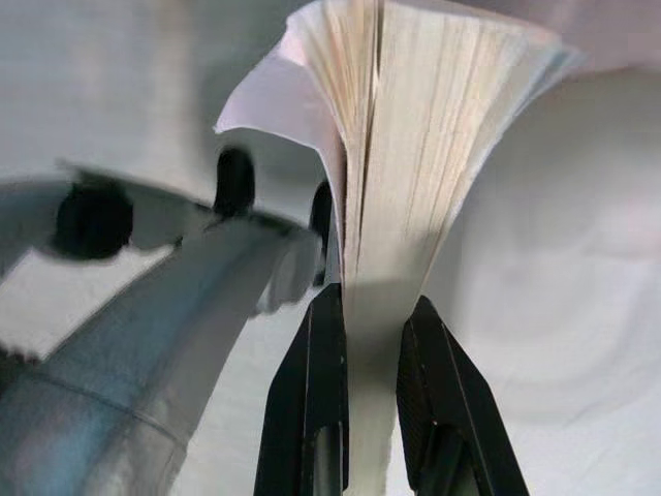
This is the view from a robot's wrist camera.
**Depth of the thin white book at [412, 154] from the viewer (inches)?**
Estimated at 2.8 inches.

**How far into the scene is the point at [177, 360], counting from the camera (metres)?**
Close to 0.210 metres.

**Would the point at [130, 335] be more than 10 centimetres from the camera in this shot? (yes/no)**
yes

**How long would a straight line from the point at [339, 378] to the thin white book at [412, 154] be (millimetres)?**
roughly 40 millimetres

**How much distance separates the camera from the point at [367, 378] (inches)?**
That's 3.5 inches.

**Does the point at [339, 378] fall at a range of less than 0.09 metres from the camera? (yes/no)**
yes

